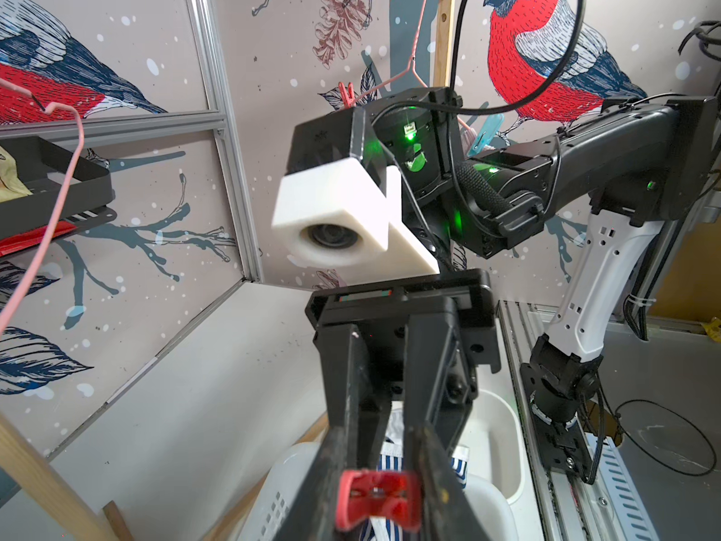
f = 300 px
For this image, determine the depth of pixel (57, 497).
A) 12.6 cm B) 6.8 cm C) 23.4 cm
C
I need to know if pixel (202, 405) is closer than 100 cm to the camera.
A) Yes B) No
A
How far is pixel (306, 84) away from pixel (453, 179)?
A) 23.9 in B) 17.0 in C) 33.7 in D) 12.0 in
A
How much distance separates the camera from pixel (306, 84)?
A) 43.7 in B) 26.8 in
B
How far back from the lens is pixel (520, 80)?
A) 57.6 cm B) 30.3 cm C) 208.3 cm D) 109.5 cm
A
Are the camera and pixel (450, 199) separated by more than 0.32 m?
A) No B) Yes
A
